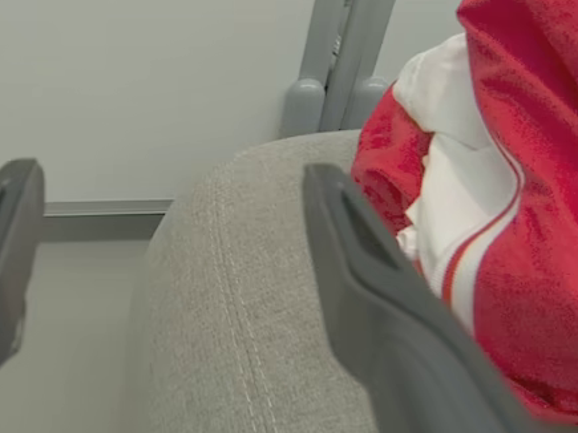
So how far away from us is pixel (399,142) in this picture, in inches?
Pixel (399,142) sits about 11 in away.
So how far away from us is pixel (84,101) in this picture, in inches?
Pixel (84,101) sits about 24 in away.
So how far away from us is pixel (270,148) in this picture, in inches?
Pixel (270,148) sits about 16 in away.
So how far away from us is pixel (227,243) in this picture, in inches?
Pixel (227,243) sits about 13 in away.
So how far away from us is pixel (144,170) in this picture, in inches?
Pixel (144,170) sits about 28 in away.
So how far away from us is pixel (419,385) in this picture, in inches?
Pixel (419,385) sits about 3 in away.
